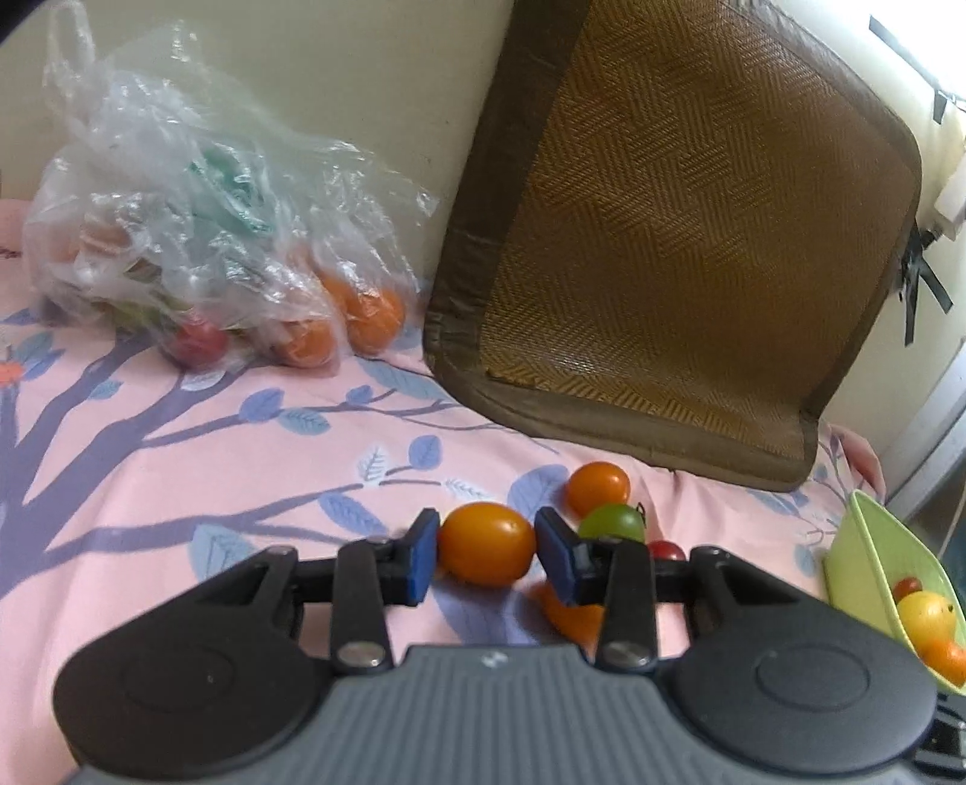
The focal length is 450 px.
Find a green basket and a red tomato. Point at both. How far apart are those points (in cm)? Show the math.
Green basket: at (867, 560), depth: about 19.4 cm
Red tomato: at (598, 483), depth: about 19.9 cm
Difference across the image: about 19.2 cm
Depth difference = 19.9 - 19.4 = 0.5 cm
Straight-line distance = sqrt(difference across the image^2 + depth difference^2) = sqrt(19.2^2 + 0.5^2) = 19.2 cm
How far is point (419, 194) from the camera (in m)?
0.246
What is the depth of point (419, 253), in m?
0.265
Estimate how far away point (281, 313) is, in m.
0.194
